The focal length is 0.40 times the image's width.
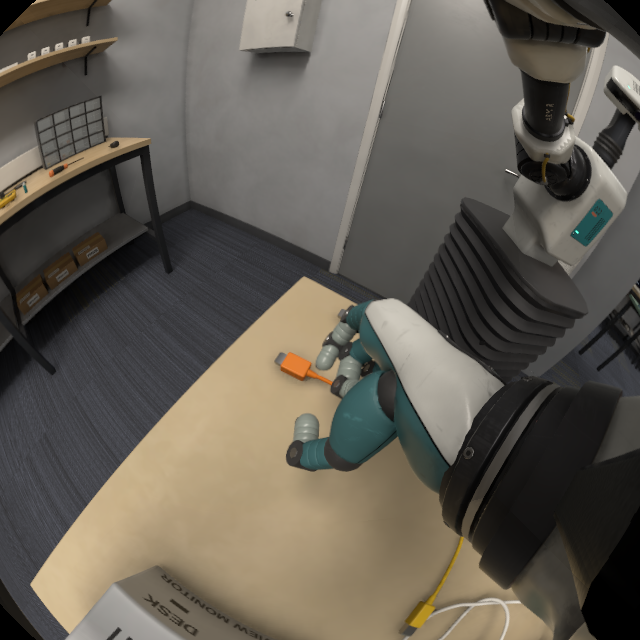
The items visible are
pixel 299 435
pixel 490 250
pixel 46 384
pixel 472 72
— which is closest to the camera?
pixel 299 435

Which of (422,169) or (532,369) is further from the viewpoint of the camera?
(532,369)

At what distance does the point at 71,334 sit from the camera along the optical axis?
1018mm

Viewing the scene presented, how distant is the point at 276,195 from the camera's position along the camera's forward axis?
1495 millimetres

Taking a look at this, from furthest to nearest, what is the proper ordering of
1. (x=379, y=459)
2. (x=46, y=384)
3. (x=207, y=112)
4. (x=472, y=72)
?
1. (x=207, y=112)
2. (x=46, y=384)
3. (x=472, y=72)
4. (x=379, y=459)

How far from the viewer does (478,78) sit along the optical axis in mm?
570

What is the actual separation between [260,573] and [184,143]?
2361 millimetres

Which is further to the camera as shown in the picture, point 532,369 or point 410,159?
point 532,369

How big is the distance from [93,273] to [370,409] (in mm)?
2095

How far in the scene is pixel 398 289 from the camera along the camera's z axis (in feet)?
4.939

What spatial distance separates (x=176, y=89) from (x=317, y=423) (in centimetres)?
223.0

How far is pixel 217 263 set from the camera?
1565 mm

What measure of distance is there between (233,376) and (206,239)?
1.765 m

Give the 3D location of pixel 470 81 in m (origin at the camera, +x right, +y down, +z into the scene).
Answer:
(0.618, -0.979, 0.598)

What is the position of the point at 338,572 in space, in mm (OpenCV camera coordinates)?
(16, 219, 147)

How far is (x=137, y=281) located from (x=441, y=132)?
1871mm

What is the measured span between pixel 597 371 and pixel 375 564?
130.72 inches

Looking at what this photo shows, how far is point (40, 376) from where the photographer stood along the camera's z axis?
0.804m

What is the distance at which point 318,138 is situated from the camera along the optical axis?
1.118 m

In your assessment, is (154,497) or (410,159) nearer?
(154,497)

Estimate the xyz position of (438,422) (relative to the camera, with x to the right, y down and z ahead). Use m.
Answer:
(0.035, 0.031, 0.067)

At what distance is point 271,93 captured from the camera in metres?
1.025

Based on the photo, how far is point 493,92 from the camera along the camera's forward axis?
57.9 cm
